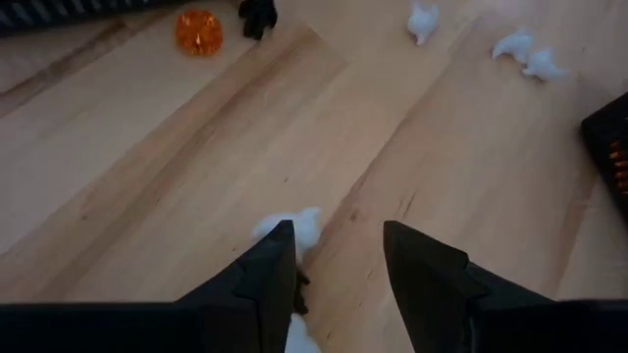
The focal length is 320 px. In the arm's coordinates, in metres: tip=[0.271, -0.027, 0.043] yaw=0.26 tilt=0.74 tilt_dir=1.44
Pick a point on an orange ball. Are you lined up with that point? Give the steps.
Orange ball: at (199, 27)
Where the gripper would land, going straight down: (310, 247)
Offset right in the picture ≈ -0.060 m
Offset up in the picture ≈ 0.108 m
Picture right, in the arm's axes = (cos(yaw), sin(yaw)) = (cos(0.26), sin(0.26)) = (0.966, 0.257)
Picture up, in the arm's axes = (-sin(yaw), cos(yaw)) = (-0.257, 0.966)
Move = offset right × picture right + offset up × picture up = -0.060 × (0.966, 0.257) + 0.108 × (-0.257, 0.966) = (-0.086, 0.089) m
Goal = tip + move = (0.271, -0.027) + (-0.086, 0.089) = (0.185, 0.062) m
Length of the move = √((-0.086)² + 0.089²) = 0.124 m
Lined up (within 0.02 m)? 0.124 ≥ 0.02, so no
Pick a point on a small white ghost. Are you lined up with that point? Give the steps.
Small white ghost: at (424, 19)
Where the gripper would land, going straight down: (310, 247)
Offset right in the picture ≈ 0.076 m
Offset up in the picture ≈ 0.150 m
Picture right, in the arm's axes = (cos(yaw), sin(yaw)) = (cos(0.26), sin(0.26)) = (0.966, 0.257)
Picture up, in the arm's axes = (-sin(yaw), cos(yaw)) = (-0.257, 0.966)
Move = offset right × picture right + offset up × picture up = 0.076 × (0.966, 0.257) + 0.150 × (-0.257, 0.966) = (0.035, 0.164) m
Goal = tip + move = (0.271, -0.027) + (0.035, 0.164) = (0.306, 0.137) m
Length of the move = √(0.035² + 0.164²) = 0.168 m
Lined up (within 0.02 m)? 0.168 ≥ 0.02, so no
